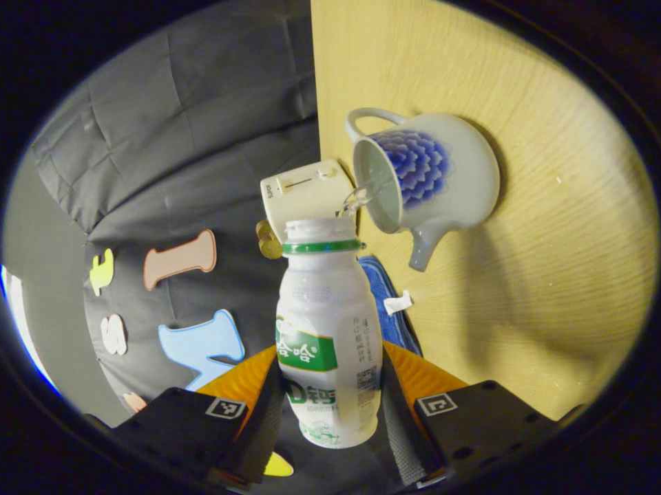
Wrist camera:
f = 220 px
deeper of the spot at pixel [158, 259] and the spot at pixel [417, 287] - the spot at pixel [158, 259]
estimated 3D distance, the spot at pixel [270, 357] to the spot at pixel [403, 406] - 7.8 cm
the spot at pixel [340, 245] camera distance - 9.3 cm
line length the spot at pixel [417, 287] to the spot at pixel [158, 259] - 79.9 cm
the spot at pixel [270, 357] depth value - 10.8 cm
